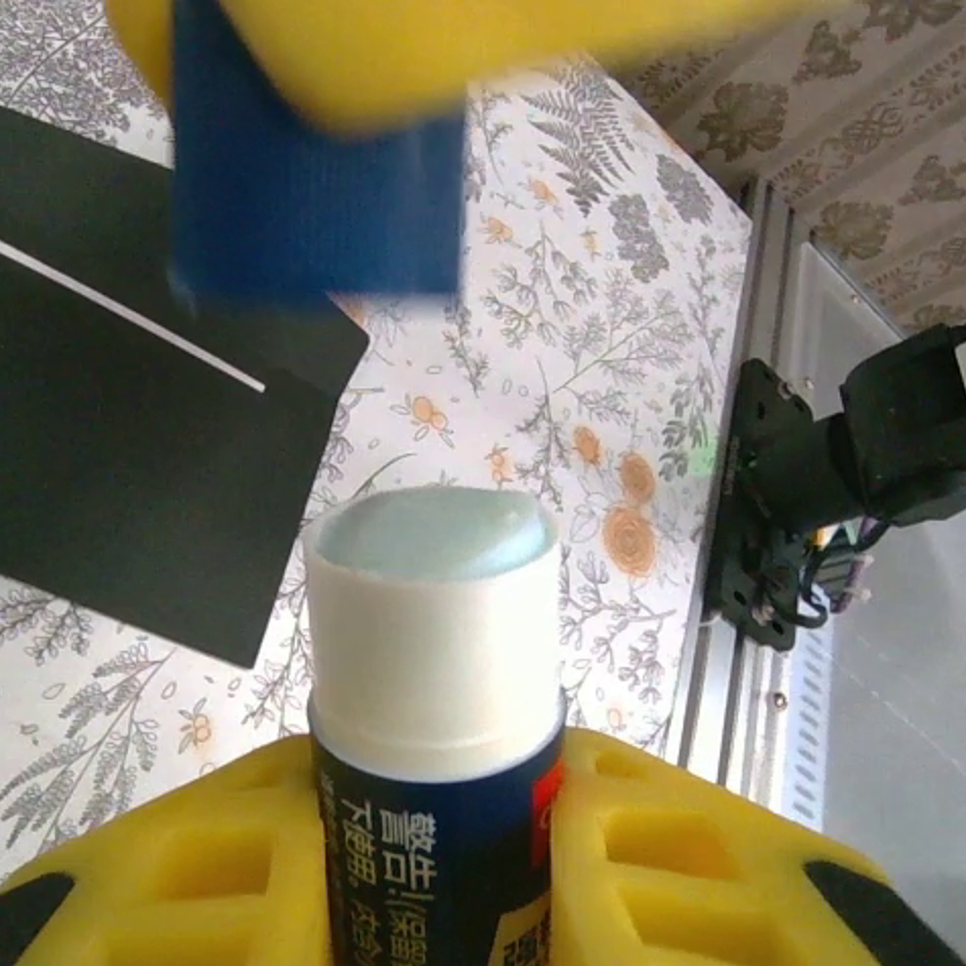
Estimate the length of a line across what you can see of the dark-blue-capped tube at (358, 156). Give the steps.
True size ≈ 2.2 cm
Edge pixels: (175, 151), (462, 159)
Size in pixels = sqrt((462 - 175)^2 + (159 - 151)^2) = 287 px
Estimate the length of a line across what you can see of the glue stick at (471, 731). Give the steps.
True size ≈ 2.3 cm
Edge pixels: (312, 735), (562, 729)
Size in pixels = sqrt((562 - 312)^2 + (735 - 729)^2) = 250 px
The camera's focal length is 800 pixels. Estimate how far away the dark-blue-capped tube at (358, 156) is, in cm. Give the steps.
Distance from the camera = focal length * true size / size in pixels = 800 * 2.2 / 287 = 6.1 cm
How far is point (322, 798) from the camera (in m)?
0.08
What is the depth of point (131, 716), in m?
0.26
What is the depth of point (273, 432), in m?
0.32
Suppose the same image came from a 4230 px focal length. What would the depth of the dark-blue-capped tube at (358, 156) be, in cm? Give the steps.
Distance from the camera = focal length * true size / size in pixels = 4230 * 2.2 / 287 = 32.4 cm
